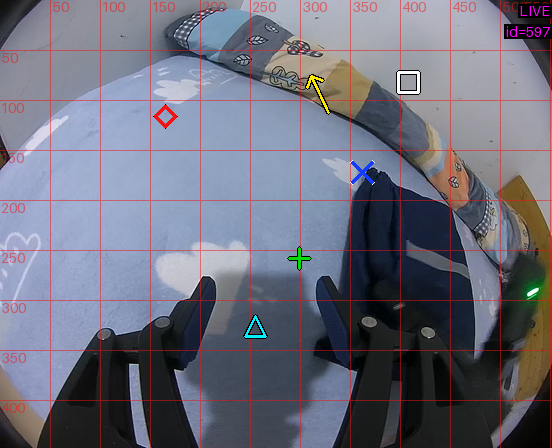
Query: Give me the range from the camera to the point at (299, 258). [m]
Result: 0.233
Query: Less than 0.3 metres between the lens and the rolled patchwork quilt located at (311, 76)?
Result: No
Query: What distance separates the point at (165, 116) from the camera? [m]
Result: 0.292
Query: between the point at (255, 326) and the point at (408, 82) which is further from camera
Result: point at (408, 82)
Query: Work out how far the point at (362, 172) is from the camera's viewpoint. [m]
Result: 0.378
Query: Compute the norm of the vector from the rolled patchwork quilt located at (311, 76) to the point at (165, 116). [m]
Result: 0.371
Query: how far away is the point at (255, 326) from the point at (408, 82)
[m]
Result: 1.131
